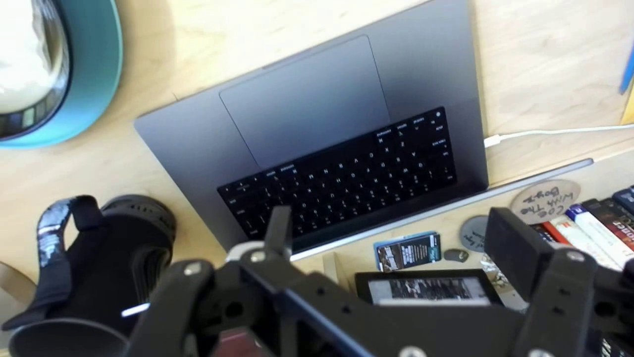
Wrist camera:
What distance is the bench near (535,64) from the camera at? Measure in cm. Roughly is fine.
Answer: 41
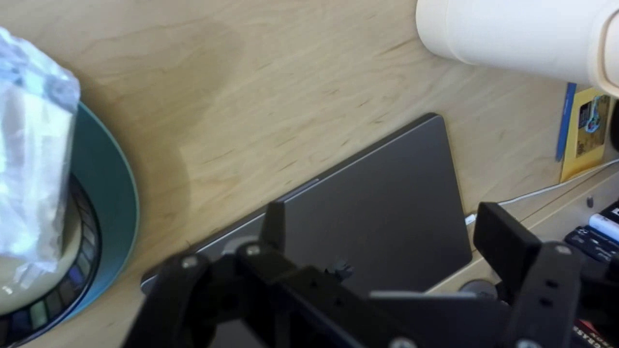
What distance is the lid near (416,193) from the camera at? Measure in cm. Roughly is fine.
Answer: 43
